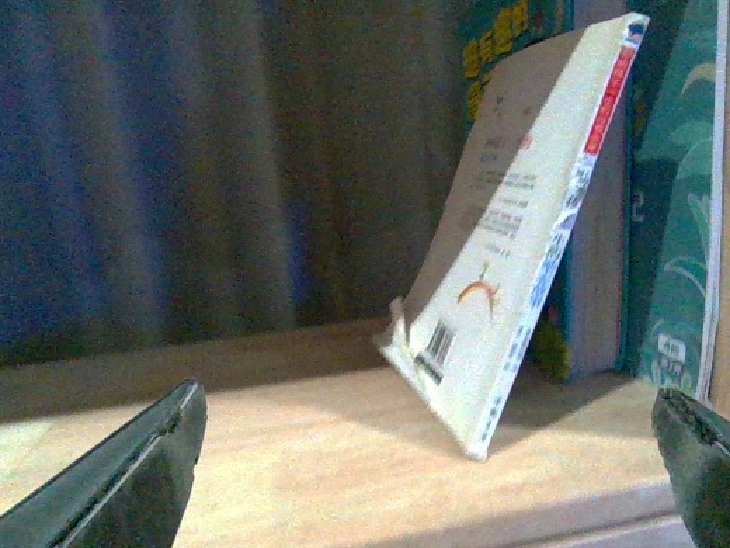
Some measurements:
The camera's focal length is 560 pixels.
**Question:** Given the spot at column 320, row 384 and the paperback near column 527, row 243, return the one farther from the camera.
1. the paperback near column 527, row 243 2. the spot at column 320, row 384
**Answer:** 2

**Question:** Give the depth of the yellow-green cover near column 518, row 38 relative to the camera.
1. 59.9 centimetres 2. 34.5 centimetres
**Answer:** 2

**Question:** Any idea how far the teal book near column 671, row 196 is from the paperback near column 527, row 243?
1. 4.1 centimetres 2. 8.6 centimetres
**Answer:** 2

**Question:** Length of the straight line joining the spot at column 128, row 142 and the yellow-green cover near column 518, row 38?
1. 11.1 centimetres 2. 38.1 centimetres 3. 20.5 centimetres 4. 6.0 centimetres
**Answer:** 2

**Question:** i need the depth for the teal book near column 671, row 196
1. 27.9 centimetres 2. 41.2 centimetres 3. 18.9 centimetres 4. 60.7 centimetres
**Answer:** 1

**Question:** Work out whether the spot at column 128, row 142 or the spot at column 108, row 541 is the more distant one.
1. the spot at column 108, row 541 2. the spot at column 128, row 142
**Answer:** 2

**Question:** Which is further off, the spot at column 692, row 444 or the spot at column 204, row 127?
1. the spot at column 204, row 127 2. the spot at column 692, row 444
**Answer:** 1

